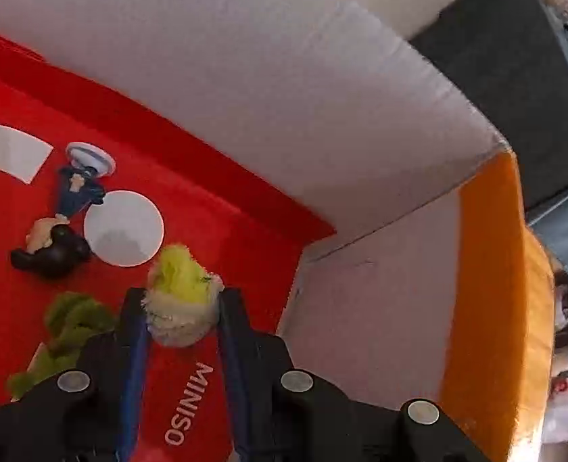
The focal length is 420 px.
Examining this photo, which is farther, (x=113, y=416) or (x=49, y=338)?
(x=49, y=338)

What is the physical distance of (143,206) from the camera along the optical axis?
161 millimetres

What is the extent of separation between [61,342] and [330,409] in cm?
8.7

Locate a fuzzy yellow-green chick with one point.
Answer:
[182, 297]

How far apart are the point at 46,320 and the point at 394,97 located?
13.0 cm

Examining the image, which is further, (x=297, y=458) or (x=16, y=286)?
(x=16, y=286)

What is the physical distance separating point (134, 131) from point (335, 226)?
91mm

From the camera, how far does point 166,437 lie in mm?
140

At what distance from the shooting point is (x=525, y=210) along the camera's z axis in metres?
0.618

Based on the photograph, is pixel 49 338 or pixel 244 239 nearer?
pixel 49 338

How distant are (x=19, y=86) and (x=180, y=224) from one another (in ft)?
0.300

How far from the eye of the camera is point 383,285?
14.5 centimetres

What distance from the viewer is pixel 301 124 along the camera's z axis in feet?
0.443

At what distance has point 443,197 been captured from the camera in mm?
137

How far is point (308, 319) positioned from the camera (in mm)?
170

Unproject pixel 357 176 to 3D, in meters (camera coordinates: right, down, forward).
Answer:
(0.026, -0.019, 0.147)

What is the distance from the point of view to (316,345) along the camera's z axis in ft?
0.518

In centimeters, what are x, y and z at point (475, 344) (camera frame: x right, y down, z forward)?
(5.1, 2.9, 9.7)
